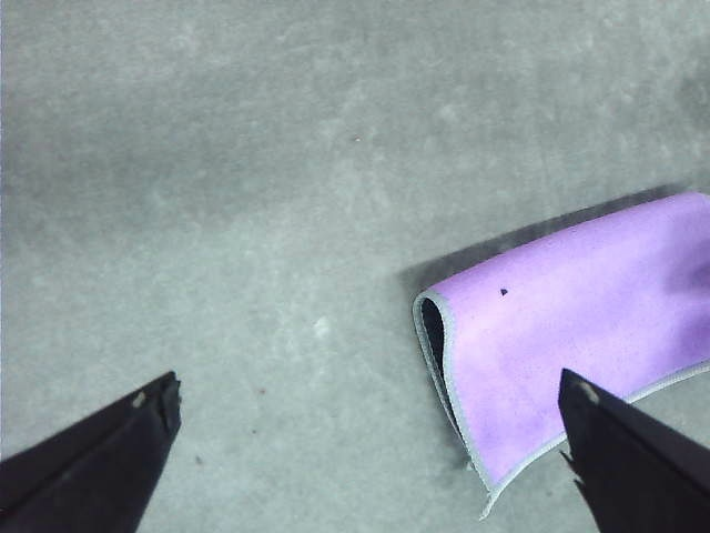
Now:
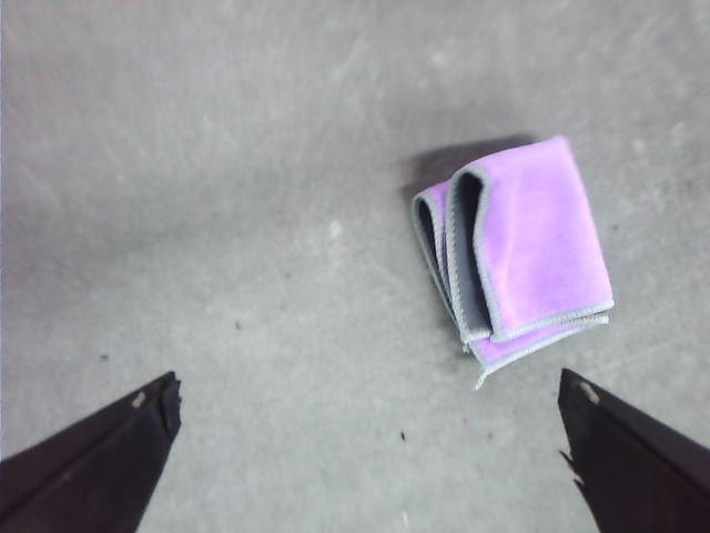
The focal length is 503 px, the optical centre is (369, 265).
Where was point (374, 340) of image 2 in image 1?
[362, 459]
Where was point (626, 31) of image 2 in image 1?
[650, 78]
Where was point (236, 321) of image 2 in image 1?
[197, 455]
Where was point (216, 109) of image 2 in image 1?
[172, 180]
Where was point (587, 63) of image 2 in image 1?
[607, 117]
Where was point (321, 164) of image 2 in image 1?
[305, 248]
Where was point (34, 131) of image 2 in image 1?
out of view
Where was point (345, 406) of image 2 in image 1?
out of view
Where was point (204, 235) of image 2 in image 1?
[156, 349]
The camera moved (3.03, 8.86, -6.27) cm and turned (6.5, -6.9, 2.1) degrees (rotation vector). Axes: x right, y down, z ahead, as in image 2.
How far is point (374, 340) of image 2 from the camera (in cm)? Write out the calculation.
Match in image 1: (362, 459)
Lens distortion: small
Without the rotation = (362, 459) rotated by (-6.5, 6.9, -2.1) degrees = (433, 528)
Shift in y = 528 - 340 = 188 px
Pixels from centre = 528 - 265 = 263 px
Depth = (focal length × move down - pixels from centre × move ahead) / shift = (503 × 8.86 - 263 × (-6.27)) / 188 = (4456.58 - (-1649.01)) / 188 = 6105.59 / 188 = 32.5 cm
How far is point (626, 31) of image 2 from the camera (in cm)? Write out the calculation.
Match in image 1: (650, 78)
Lens distortion: small
Without the rotation = (650, 78) rotated by (-6.5, 6.9, -2.1) degrees = (716, 117)
Shift in x = 716 - 626 = 90 px
Pixels from centre = 716 - 369 = 347 px
Depth = (focal length × move right - pixels from centre × move ahead) / shift = (503 × 3.03 - 347 × (-6.27)) / 90 = (1524.09 - (-2175.69)) / 90 = 3699.78 / 90 = 41.1 cm
